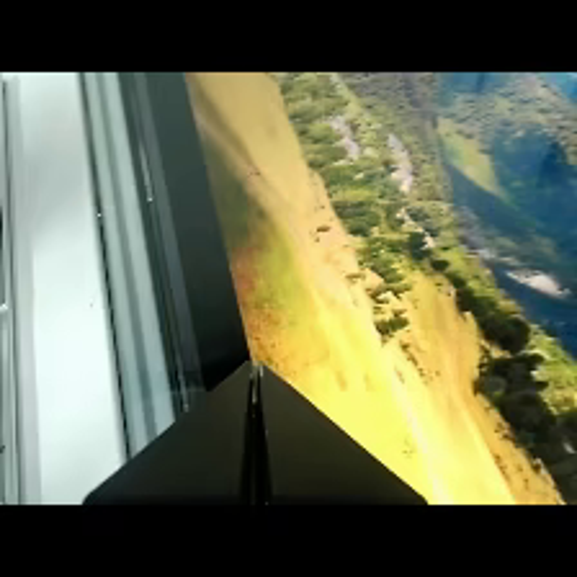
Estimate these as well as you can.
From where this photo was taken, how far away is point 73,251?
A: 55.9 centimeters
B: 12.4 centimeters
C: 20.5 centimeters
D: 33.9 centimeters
A: 55.9 centimeters
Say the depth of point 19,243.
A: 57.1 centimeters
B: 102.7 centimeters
A: 57.1 centimeters
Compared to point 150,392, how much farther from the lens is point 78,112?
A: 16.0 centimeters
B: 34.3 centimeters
A: 16.0 centimeters
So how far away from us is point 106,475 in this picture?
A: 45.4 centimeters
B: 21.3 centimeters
A: 45.4 centimeters
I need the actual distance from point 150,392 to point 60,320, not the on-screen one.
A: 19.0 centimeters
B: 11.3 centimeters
B: 11.3 centimeters
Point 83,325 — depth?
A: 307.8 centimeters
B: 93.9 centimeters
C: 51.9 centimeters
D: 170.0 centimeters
C: 51.9 centimeters
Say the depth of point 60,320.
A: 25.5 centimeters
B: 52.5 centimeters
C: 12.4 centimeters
B: 52.5 centimeters
